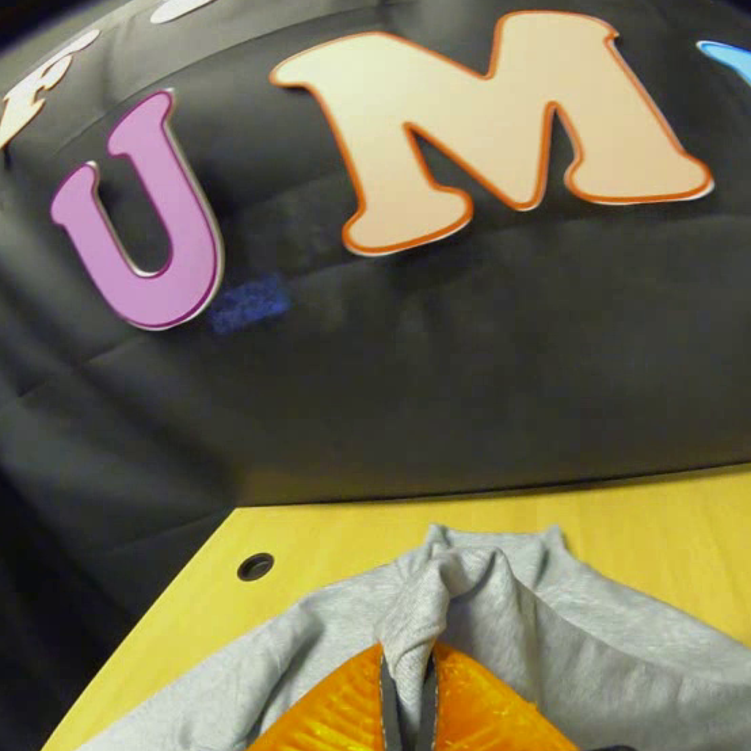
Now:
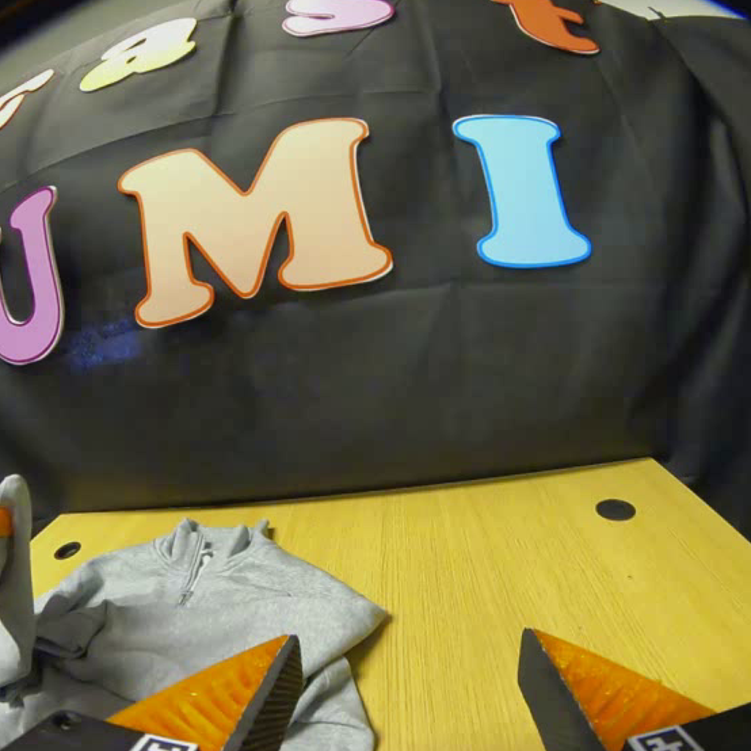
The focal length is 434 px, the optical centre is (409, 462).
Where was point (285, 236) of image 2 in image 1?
[563, 132]
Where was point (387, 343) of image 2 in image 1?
[716, 284]
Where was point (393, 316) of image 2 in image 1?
[720, 249]
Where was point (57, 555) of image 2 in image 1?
[241, 573]
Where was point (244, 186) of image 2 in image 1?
[480, 68]
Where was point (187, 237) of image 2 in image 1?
[411, 129]
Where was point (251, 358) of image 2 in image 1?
[529, 297]
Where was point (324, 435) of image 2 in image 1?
[636, 405]
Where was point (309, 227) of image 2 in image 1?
[593, 124]
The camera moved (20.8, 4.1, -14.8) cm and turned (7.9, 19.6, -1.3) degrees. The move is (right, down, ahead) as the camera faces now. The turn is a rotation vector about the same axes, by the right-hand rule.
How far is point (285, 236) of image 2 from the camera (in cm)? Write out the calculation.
Same point in image 1: (563, 132)
Lens distortion: too large to triangulate
Estimated depth ≈ 49.4 cm
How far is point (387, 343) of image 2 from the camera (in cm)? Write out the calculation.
Same point in image 1: (716, 284)
Lens distortion: too large to triangulate
Estimated depth ≈ 56.8 cm
